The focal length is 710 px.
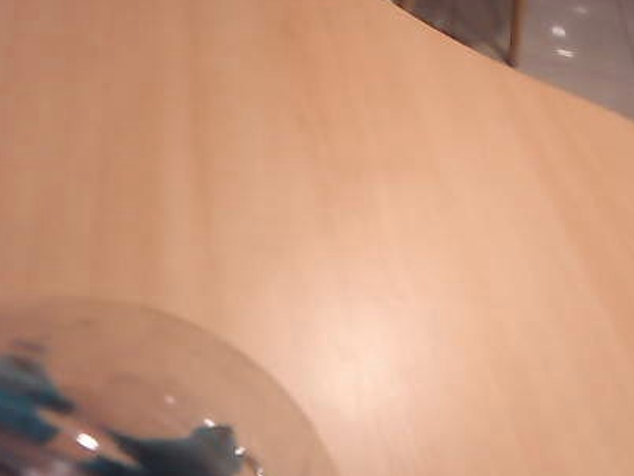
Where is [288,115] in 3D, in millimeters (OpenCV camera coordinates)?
(-19, -84, 494)

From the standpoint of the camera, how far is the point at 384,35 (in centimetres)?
58.0

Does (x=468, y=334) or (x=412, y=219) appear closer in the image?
(x=468, y=334)

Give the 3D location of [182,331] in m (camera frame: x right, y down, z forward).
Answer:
(-0.067, 0.047, 0.369)

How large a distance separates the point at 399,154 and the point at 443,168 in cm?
3.2

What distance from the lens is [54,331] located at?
36.0 centimetres

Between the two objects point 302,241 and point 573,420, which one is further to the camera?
point 302,241

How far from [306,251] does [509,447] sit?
0.16 m

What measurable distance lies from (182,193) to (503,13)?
186.2 cm

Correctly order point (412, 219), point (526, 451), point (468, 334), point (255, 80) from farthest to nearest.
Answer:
point (255, 80) → point (412, 219) → point (468, 334) → point (526, 451)

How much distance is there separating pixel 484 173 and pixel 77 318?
276 millimetres

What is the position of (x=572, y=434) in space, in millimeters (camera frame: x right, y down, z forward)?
(132, 102, 358)

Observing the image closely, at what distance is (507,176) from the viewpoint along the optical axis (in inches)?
19.30

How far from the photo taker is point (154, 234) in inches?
16.08

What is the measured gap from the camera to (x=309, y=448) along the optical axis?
336 millimetres

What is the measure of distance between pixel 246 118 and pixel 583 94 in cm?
164.3

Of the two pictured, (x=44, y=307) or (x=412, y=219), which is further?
(x=412, y=219)

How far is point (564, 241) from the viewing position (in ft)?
1.49

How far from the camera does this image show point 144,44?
1.704ft

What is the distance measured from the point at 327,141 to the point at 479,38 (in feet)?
5.29

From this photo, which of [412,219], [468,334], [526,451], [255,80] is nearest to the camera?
[526,451]

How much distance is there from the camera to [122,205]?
16.47 inches

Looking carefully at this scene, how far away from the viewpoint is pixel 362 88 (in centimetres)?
52.8
